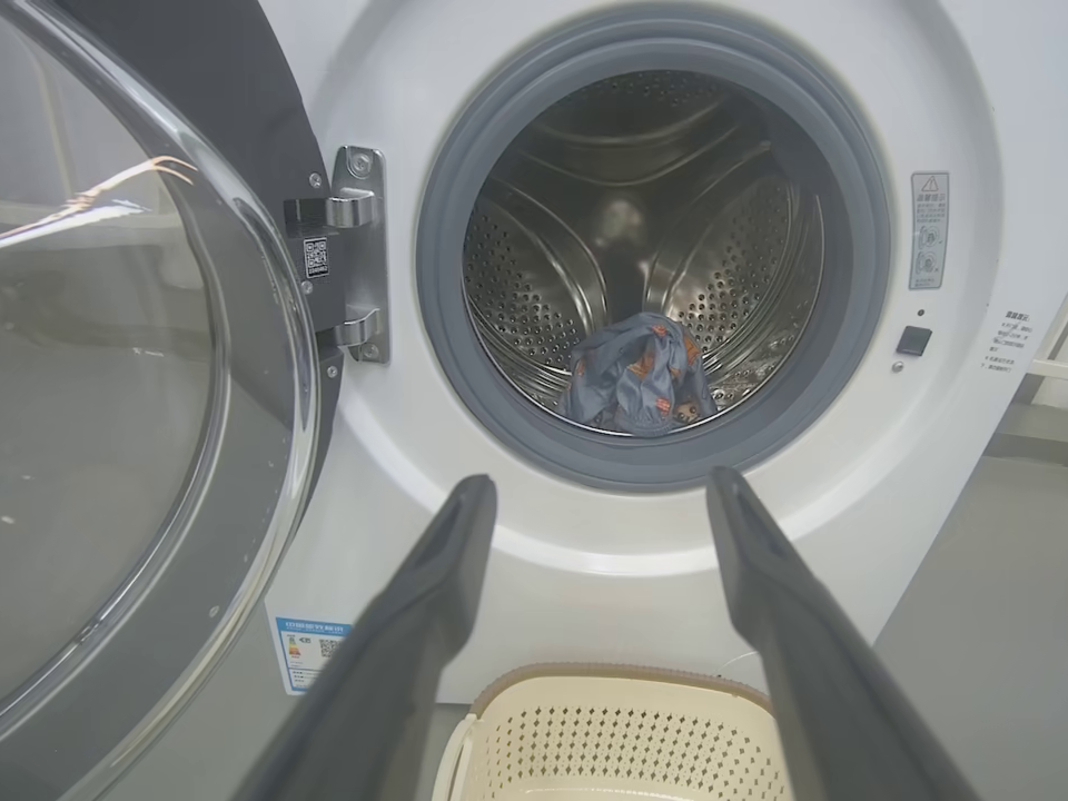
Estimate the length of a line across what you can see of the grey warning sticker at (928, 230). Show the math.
True span ≈ 7.8 cm
Opposite edges: (927, 289), (930, 173)
Span in pixels = √((930 - 927)² + (289 - 173)²) = 116 px
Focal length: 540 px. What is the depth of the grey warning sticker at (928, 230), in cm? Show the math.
Depth = focal length × true span / span in pixels = 540 × 7.8 / 116 = 36.3 cm
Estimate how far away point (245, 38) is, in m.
0.21
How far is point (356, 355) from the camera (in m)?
0.36
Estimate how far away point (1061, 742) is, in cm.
60.4
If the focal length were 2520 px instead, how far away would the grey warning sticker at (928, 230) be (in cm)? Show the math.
Depth = focal length × true span / span in pixels = 2520 × 7.8 / 116 = 169.4 cm
